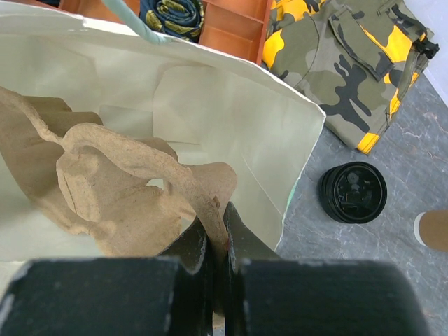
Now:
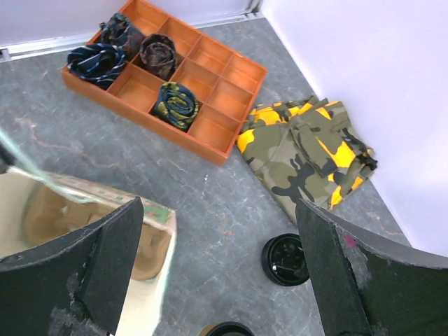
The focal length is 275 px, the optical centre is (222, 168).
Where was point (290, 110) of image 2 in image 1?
out of view
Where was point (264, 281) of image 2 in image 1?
[324, 221]
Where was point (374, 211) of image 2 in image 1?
[431, 111]
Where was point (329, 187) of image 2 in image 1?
[387, 93]
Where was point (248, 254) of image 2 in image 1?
[302, 195]
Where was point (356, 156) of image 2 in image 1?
[413, 43]
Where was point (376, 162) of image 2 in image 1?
[436, 46]
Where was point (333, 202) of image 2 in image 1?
[391, 110]
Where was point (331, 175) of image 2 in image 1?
[387, 75]
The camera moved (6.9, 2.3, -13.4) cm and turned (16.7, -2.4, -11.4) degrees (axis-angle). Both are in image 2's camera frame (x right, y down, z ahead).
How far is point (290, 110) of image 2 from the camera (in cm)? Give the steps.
In image 1: out of view, so can't triangulate
Depth ≈ 66.8 cm
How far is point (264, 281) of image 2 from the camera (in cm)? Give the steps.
In image 1: (324, 221)
Lens distortion: small
Corrected for the turn = (324, 221) rotated by (-16.7, 2.4, 11.4) degrees = (328, 337)
Shift in x = 328 − 264 = 64 px
Pixels from centre = 328 − 222 = 106 px
Depth = (focal length × move right − pixels from centre × move ahead) ÷ shift = (275 × 6.9 − 106 × (-13.4)) ÷ 64 = (1897.5 − (-1420.4)) ÷ 64 = 3317.9 ÷ 64 = 51.8 cm
